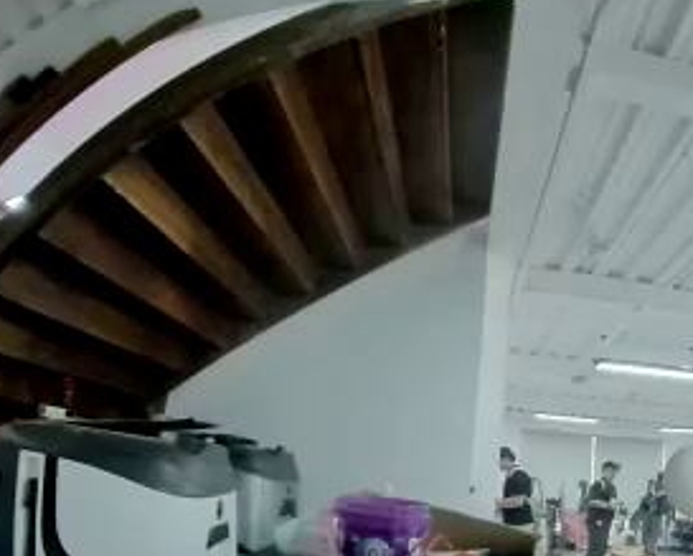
Question: Along the viewing direction, how far away is the point at x=430, y=163, in metres? No need to be exact.
Answer: 1.8

Question: I want to know how far the tub at x=379, y=547 is from the camera. [metres] No need to be exact.
Answer: 0.5

Question: Does the point at x=435, y=303 lie beyond 0.8 metres of the camera? Write 1 for yes and 0 for no.
Answer: 1

Question: i need the depth for the point at x=351, y=97
[metres] No need to be exact.
Answer: 1.4

Question: quick q: the point at x=270, y=486 farther from cam than the point at x=648, y=214? Write 1 for yes and 0 for no.
Answer: 0

Question: Say the depth of the point at x=168, y=516. [metres] No need to be exact.
Answer: 0.7

Question: I want to know how far the point at x=351, y=97 is from the tub at x=379, y=547. [metres] No need to be exact.
Answer: 1.4

